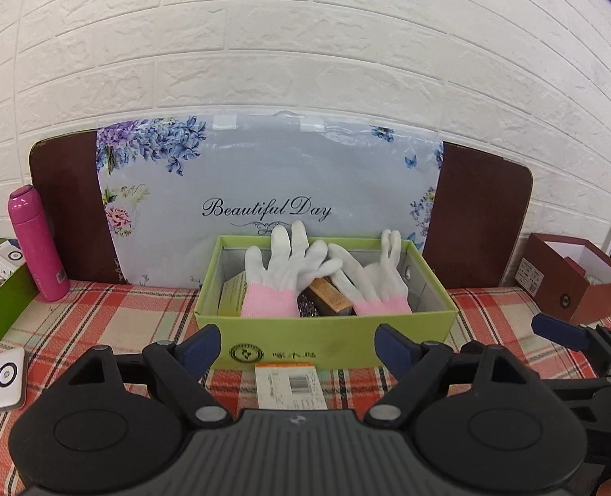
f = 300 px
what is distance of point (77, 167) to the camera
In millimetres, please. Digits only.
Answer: 328
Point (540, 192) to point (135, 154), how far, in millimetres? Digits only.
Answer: 690
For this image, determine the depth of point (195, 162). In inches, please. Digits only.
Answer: 13.7
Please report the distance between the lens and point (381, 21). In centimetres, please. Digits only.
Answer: 29.5
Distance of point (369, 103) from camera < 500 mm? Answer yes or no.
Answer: yes
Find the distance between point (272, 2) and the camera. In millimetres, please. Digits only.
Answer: 275
